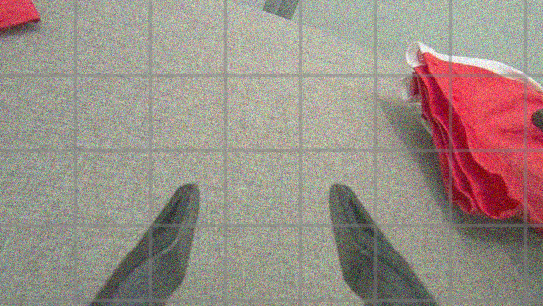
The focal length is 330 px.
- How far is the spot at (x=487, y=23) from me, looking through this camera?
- 31.1 inches
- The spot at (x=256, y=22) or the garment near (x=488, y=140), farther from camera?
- the spot at (x=256, y=22)
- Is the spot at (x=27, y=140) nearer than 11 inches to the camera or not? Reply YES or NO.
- YES
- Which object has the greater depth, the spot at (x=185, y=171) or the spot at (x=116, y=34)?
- the spot at (x=116, y=34)
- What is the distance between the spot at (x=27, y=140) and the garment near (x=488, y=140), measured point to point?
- 11.5 inches
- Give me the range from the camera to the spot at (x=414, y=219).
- 8.7 inches
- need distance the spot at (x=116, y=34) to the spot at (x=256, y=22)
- 6.3 inches
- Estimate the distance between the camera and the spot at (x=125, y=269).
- 2.7 inches
